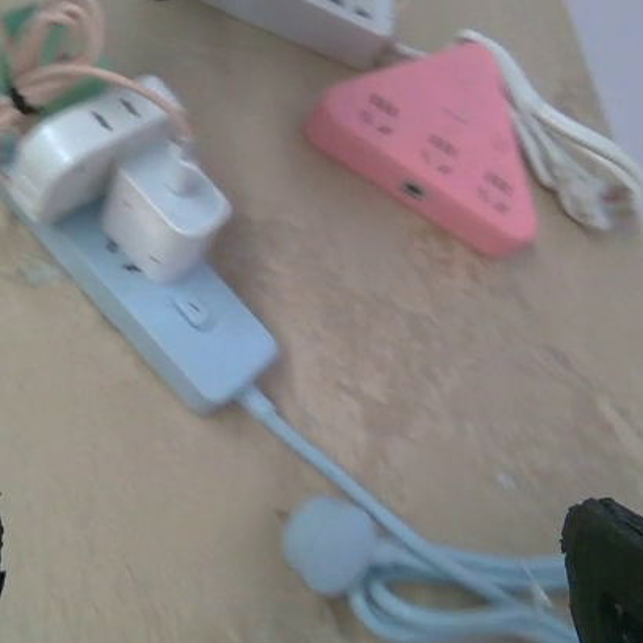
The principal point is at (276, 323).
Locate the pink triangular power strip in 3D relative to the camera. Output x, y, z in millimeters, where the axes are x right, y down, z forward.
[84, -115, 358]

Position of the white plug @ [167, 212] w.r.t. the fingertips, camera axes x right, y down, z forward, in millimeters.
[-41, -74, 129]

